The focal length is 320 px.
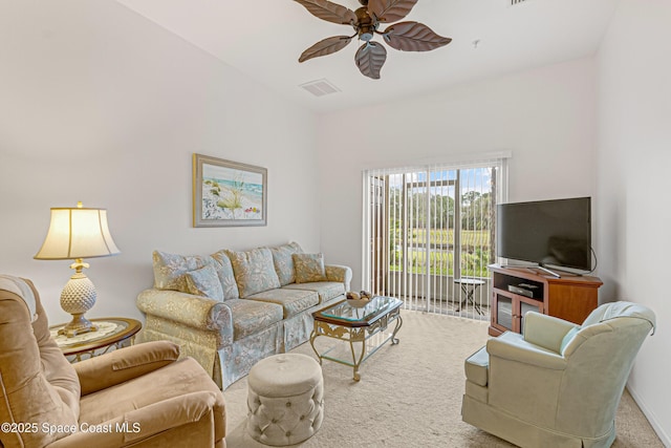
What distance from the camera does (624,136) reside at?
2625mm

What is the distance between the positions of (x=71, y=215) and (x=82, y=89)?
1118 millimetres

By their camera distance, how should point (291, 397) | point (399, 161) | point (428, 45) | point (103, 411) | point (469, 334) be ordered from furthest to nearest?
point (399, 161) > point (469, 334) > point (428, 45) > point (291, 397) > point (103, 411)

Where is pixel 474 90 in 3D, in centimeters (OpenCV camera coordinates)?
(182, -175, 416)

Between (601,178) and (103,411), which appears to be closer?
(103,411)

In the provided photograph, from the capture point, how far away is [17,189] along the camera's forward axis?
2.13 metres

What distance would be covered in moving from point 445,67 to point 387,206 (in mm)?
2017

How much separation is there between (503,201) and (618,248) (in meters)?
1.36

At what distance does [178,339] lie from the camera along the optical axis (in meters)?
2.58

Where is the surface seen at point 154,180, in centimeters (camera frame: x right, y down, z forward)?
(-170, -40, 298)

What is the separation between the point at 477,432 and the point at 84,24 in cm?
402

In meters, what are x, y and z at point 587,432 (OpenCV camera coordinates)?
(1.28, 1.06, 1.60)

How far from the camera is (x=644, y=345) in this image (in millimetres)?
2266

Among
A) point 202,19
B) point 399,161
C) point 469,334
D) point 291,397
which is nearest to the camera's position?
point 291,397

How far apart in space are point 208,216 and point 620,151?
3951 millimetres

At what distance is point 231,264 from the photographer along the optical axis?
3.41 meters

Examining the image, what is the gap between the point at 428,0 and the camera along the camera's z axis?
2562 millimetres

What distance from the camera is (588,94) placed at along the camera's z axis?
3.56 m

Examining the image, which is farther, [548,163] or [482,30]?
[548,163]

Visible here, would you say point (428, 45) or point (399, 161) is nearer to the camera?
point (428, 45)

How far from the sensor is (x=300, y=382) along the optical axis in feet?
6.07

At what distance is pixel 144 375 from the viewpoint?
1.73 meters

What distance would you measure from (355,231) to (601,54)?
11.6 ft
